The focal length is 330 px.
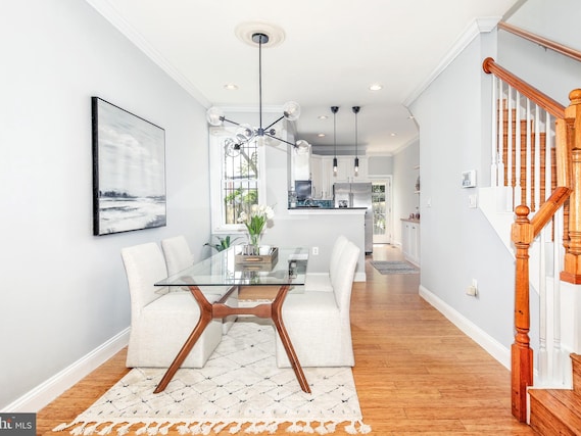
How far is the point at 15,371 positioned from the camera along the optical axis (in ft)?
5.69

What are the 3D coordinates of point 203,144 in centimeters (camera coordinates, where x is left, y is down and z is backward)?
(123, -104, -471)

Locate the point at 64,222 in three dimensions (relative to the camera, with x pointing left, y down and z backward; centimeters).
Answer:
(141, 3, -208)

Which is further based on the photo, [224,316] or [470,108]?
[470,108]

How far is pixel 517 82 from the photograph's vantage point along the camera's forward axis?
7.40ft

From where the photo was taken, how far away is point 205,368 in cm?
233

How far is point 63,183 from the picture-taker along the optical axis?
2.07 meters

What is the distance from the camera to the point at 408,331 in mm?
3003

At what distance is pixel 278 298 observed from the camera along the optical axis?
6.99 ft

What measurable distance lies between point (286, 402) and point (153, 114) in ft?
9.02

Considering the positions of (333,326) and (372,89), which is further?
(372,89)

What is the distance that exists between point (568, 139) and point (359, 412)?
5.89ft

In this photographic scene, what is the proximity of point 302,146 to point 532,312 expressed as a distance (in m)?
2.19

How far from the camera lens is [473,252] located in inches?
112

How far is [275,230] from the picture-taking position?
4997mm

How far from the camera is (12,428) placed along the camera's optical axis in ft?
5.40

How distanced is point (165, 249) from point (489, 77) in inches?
118

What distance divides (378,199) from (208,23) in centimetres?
757

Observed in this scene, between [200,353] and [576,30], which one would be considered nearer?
[200,353]

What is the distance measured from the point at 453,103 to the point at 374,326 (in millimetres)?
2246

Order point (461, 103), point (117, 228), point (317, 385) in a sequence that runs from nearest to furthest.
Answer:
point (317, 385), point (117, 228), point (461, 103)

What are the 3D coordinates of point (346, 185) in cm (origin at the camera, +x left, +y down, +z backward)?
(-142, -82, -835)

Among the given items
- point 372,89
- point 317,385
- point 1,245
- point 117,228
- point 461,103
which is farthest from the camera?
point 372,89
